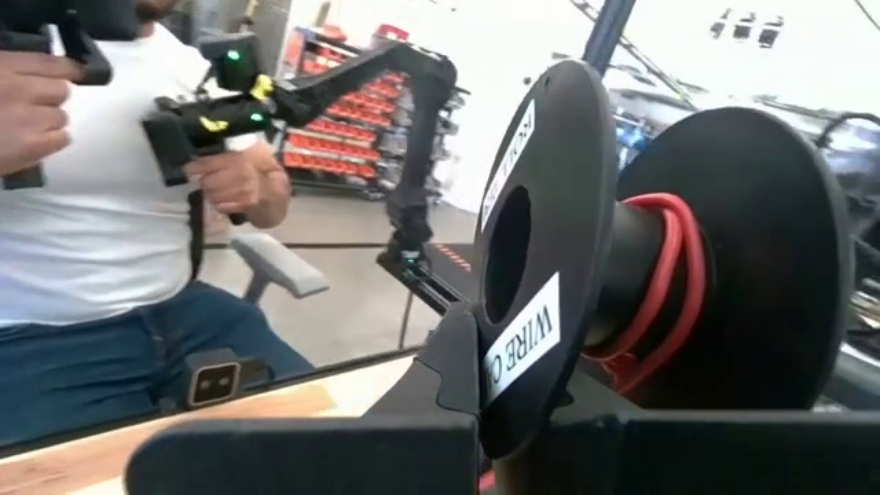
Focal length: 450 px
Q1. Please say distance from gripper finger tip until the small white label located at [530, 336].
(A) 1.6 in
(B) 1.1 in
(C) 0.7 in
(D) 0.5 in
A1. (A)

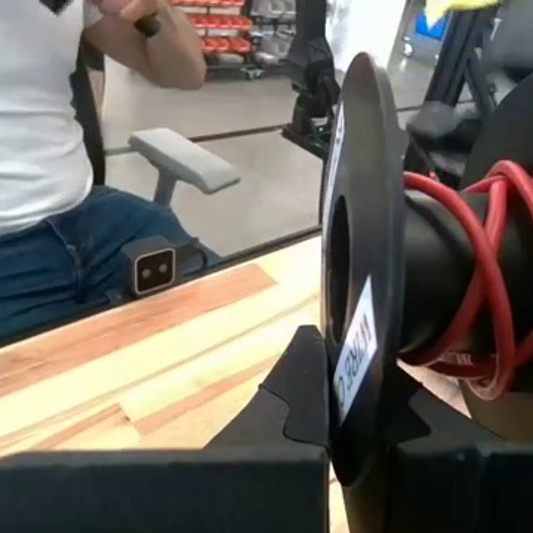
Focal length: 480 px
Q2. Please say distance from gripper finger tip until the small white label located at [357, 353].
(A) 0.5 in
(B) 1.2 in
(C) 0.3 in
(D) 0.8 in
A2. (B)

